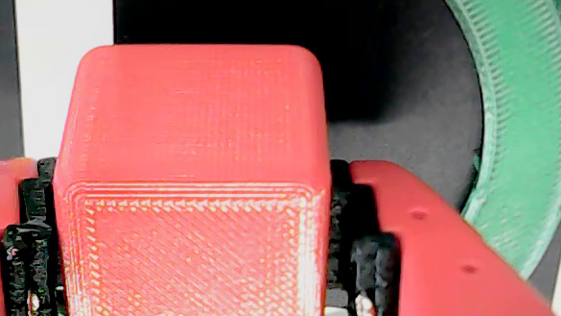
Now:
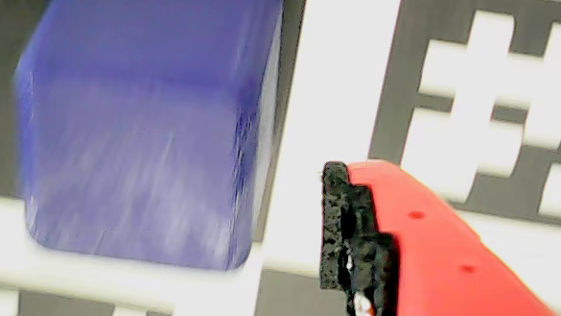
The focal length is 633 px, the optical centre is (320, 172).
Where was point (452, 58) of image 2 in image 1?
out of view
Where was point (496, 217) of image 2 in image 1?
out of view
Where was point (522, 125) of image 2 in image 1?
out of view
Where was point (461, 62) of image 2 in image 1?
out of view
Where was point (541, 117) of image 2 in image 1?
out of view
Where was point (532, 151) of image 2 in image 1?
out of view
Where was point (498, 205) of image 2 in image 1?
out of view
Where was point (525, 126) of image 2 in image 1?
out of view
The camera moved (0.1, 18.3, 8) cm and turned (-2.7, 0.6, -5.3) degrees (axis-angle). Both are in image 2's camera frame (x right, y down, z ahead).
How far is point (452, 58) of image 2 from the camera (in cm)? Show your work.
Same point in image 1: out of view, so can't triangulate
Depth by eye ≈ 6.7 cm
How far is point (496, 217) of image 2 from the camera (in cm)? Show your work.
Same point in image 1: out of view, so can't triangulate
Depth by eye ≈ 7.5 cm
